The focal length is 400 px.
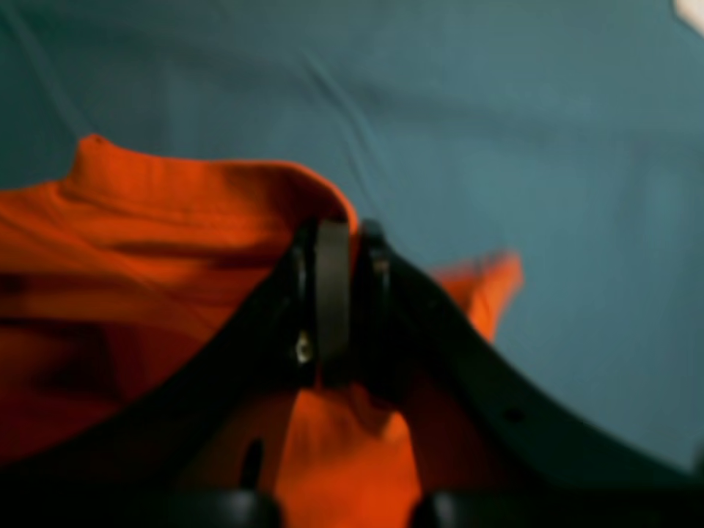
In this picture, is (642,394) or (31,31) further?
(31,31)

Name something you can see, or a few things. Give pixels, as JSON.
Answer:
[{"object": "t-shirt", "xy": [27, 295]}]

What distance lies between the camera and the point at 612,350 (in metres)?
0.23

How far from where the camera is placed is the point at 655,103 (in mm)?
257

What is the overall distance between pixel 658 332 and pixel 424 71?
0.702 ft

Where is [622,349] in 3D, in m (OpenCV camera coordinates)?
(0.155, 0.049, 0.230)

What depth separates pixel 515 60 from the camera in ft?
0.87

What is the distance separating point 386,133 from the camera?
0.855ft

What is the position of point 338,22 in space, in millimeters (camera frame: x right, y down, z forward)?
(-10, -168, 279)

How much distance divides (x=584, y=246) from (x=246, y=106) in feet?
0.77

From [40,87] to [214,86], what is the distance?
126 millimetres

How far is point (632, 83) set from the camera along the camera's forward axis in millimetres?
260

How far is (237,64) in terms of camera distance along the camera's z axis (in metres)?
0.28

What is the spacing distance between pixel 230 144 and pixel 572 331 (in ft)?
0.79

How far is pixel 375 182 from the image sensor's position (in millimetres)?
255

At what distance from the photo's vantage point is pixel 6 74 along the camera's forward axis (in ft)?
0.93
